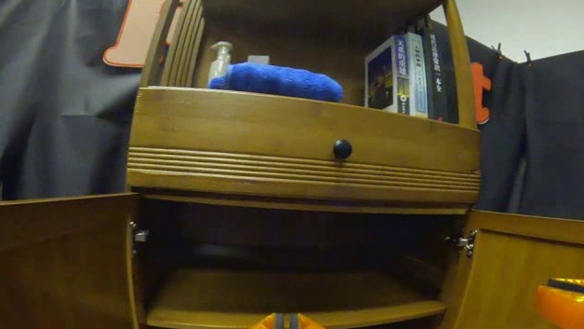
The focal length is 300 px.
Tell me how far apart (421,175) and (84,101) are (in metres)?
0.768

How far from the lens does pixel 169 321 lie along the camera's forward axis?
0.349 meters

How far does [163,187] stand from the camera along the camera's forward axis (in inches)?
13.21

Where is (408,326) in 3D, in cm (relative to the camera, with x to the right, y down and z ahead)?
(26.3, 40.6, 53.6)

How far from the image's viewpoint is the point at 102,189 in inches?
24.54

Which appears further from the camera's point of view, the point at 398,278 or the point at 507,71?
the point at 507,71

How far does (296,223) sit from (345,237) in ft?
0.432

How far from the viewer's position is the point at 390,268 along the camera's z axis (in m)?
0.643

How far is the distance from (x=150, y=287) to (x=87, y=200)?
271 millimetres

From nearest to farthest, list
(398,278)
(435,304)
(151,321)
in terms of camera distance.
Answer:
(151,321) < (435,304) < (398,278)

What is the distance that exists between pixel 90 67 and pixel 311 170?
693 mm

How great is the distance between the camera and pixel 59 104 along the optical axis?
0.567 metres

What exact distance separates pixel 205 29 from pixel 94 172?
0.516 metres

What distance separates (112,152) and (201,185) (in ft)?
1.516

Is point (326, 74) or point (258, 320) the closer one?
point (258, 320)

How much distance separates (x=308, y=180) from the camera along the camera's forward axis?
0.360 m

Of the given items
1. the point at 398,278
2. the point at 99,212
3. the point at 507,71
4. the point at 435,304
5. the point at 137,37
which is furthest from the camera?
the point at 507,71

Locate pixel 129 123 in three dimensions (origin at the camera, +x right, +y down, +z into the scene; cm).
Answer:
(-40.6, -12.1, 66.3)

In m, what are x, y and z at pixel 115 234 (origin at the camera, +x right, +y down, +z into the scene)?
(-0.200, 0.088, 0.287)

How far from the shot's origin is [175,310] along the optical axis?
38.6cm

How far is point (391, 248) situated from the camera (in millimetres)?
653

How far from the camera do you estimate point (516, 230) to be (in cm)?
30.8

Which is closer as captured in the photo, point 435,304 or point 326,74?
point 435,304
